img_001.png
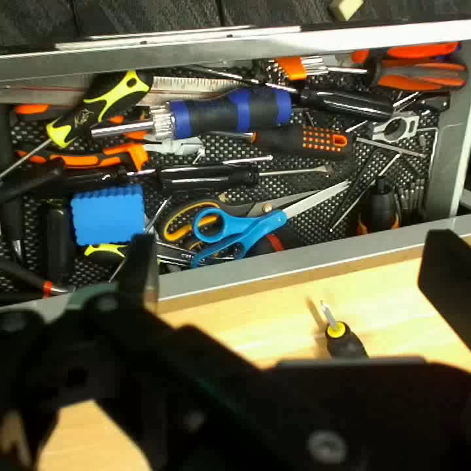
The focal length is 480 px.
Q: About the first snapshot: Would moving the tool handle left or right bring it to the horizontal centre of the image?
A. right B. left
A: A. right
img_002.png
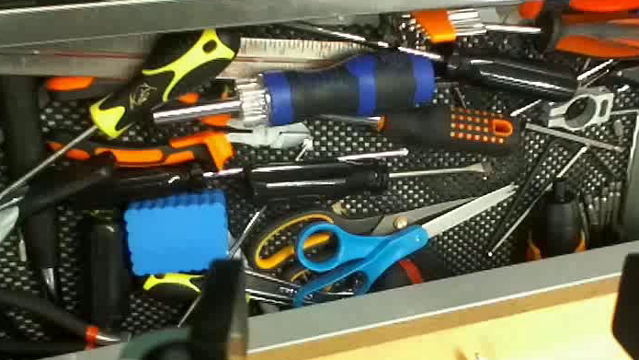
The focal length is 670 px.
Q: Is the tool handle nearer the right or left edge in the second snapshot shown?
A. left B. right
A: A. left
